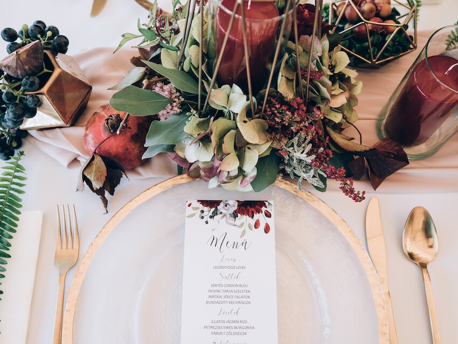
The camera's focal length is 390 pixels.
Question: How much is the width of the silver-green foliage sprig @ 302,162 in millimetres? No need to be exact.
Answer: 46

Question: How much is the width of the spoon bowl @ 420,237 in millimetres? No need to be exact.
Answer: 39

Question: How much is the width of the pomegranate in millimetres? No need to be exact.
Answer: 72

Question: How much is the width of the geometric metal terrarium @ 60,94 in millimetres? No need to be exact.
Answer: 87

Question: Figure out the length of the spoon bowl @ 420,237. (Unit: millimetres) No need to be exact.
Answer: 67

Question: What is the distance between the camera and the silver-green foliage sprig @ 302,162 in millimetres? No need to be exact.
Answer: 391

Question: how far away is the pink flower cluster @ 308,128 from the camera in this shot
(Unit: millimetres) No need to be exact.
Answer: 370

